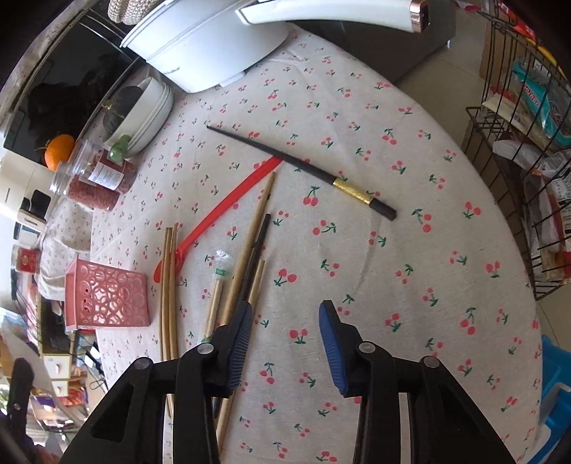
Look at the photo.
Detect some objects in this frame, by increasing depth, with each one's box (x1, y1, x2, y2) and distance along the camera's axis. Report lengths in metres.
1. wooden chopstick: [216, 260, 265, 453]; 0.152 m
2. wooden chopstick: [219, 172, 276, 325]; 0.171 m
3. black chopstick: [237, 214, 271, 304]; 0.172 m
4. wooden chopstick: [201, 277, 224, 342]; 0.179 m
5. white bowl: [103, 77, 164, 147]; 0.240 m
6. white bowl: [128, 89, 174, 156]; 0.276 m

